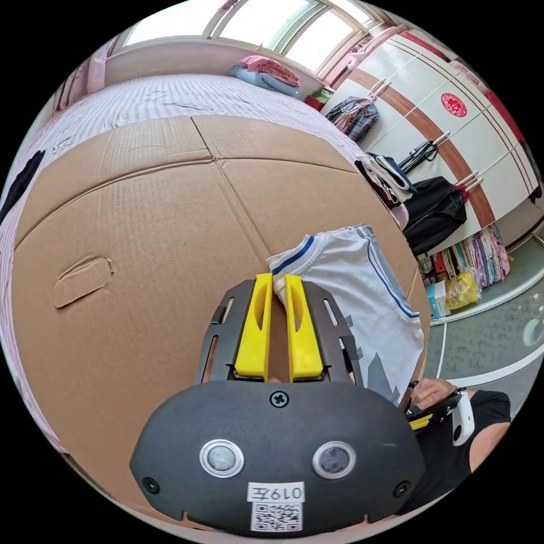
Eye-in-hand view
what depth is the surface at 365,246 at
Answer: about 34.9 centimeters
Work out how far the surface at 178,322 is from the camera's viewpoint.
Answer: about 17.2 centimeters
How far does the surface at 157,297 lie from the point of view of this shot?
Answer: about 16.8 centimeters
